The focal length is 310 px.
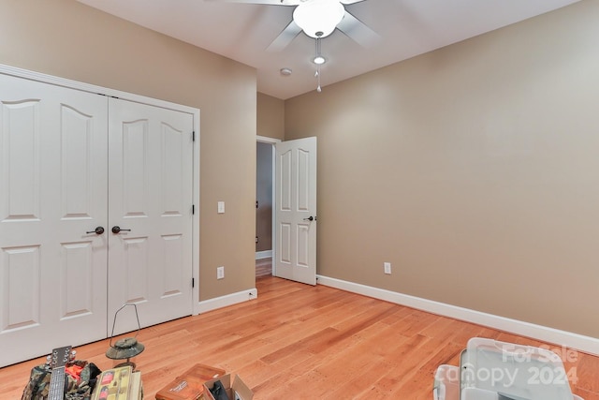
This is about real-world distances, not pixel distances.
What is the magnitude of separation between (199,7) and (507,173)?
3003 millimetres

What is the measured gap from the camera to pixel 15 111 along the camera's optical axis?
2180mm

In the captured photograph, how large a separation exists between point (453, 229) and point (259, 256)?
399cm

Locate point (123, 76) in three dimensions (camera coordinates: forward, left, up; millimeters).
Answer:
(2688, 1530, 1071)

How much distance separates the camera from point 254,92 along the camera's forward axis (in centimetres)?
366

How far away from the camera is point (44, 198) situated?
2.28m

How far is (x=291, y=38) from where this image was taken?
2.33m

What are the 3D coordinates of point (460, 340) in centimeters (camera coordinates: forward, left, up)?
(260, -135, -118)

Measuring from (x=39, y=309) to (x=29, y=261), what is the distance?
1.19 feet

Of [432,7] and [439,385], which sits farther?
[432,7]

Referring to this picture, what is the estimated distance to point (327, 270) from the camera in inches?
168

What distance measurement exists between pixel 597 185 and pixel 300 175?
9.92ft

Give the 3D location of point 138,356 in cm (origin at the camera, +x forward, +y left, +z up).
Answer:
(229, 119, -116)

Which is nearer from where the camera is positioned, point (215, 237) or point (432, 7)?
point (432, 7)

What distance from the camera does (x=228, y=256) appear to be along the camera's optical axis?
11.3ft

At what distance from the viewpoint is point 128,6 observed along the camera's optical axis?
2500mm

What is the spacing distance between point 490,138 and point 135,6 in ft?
10.8

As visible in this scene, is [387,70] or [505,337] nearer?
[505,337]

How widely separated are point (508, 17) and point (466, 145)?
111cm

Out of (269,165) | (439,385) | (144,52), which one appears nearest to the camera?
(439,385)

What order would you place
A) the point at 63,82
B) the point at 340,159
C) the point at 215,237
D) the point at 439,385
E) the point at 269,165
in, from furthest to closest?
the point at 269,165 → the point at 340,159 → the point at 215,237 → the point at 63,82 → the point at 439,385

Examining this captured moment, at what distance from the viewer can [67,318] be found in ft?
7.86

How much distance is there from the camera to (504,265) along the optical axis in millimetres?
2811
